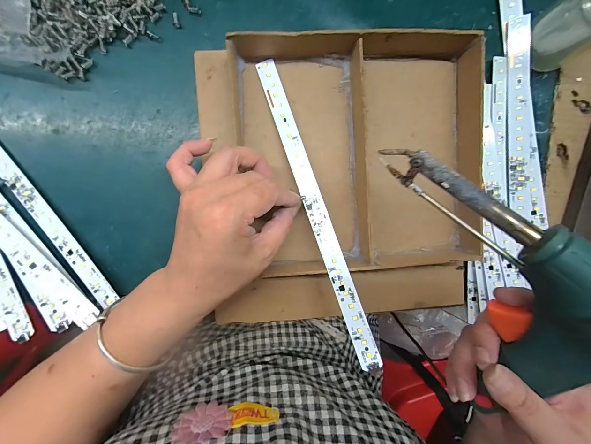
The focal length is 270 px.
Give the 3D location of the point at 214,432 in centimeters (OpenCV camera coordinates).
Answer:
(-5.3, 13.7, 17.5)

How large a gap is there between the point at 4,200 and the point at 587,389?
46.2cm

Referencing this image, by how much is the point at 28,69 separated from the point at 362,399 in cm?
41.8

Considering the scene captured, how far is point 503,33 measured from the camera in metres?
0.264

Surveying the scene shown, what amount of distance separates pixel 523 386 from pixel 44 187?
0.401 meters

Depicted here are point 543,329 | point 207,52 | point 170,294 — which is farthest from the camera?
point 207,52

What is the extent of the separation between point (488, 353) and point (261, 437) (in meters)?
0.164

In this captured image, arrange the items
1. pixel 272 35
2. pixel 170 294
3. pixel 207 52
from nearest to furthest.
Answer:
pixel 170 294, pixel 272 35, pixel 207 52

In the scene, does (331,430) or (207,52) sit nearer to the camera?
(331,430)

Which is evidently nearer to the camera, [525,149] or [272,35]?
[272,35]

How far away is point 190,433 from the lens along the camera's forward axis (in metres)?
0.177

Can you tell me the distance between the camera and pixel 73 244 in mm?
244

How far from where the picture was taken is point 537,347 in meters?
0.162

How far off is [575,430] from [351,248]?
0.182m

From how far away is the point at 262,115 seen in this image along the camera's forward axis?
25.3 cm

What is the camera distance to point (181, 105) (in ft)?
0.825

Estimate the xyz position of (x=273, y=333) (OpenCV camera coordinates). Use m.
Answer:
(-0.026, 0.130, 0.315)

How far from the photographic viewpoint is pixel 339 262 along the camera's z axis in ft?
0.764

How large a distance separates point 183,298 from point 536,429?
236 millimetres

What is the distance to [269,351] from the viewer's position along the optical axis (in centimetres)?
31.0

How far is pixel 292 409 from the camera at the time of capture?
20.8 cm

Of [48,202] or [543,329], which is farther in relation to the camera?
[48,202]

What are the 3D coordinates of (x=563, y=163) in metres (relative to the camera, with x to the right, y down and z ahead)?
(0.276, -0.060, 0.278)
